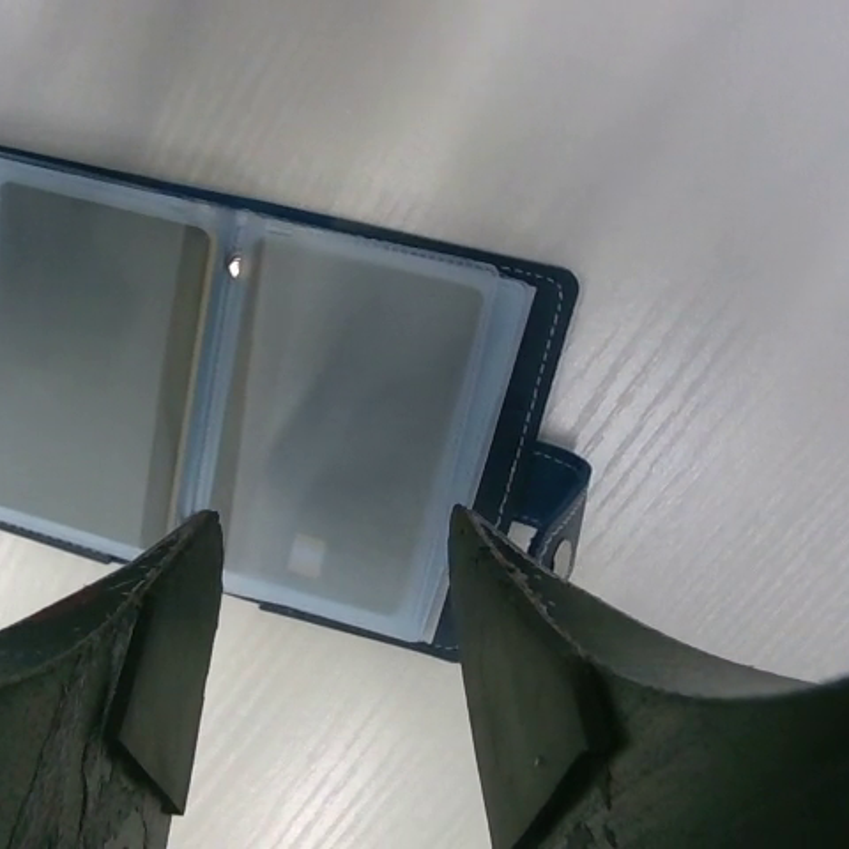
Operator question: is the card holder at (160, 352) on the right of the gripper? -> no
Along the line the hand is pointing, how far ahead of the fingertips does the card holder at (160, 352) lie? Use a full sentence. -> The forward distance from the fingertips along the tool axis to the card holder at (160, 352) is 4.3 centimeters.
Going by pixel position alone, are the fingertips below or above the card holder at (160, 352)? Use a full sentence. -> In the photo, the fingertips are below the card holder at (160, 352).
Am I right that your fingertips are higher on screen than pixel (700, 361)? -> No.
